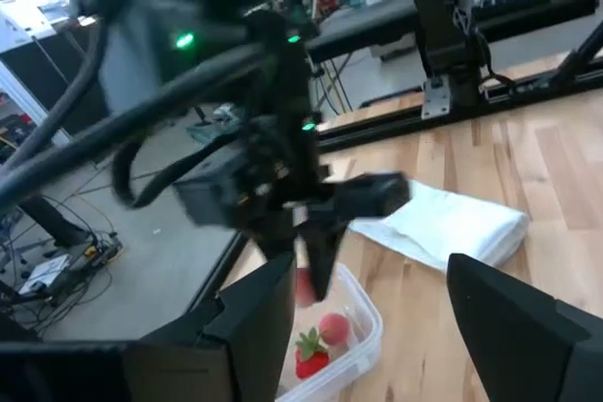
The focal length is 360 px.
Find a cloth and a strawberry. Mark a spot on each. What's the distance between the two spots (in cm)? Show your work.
Cloth: at (444, 223), depth: about 41.8 cm
Strawberry: at (310, 353), depth: about 34.4 cm
Gap across the image: about 19.1 cm
Depth gap = 41.8 - 34.4 = 7.4 cm
Total distance = sqrt(gap across the image^2 + depth gap^2) = sqrt(19.1^2 + 7.4^2) = 20.5 cm
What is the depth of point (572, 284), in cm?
32.7
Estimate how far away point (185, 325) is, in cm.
6.3
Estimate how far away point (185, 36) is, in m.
0.18
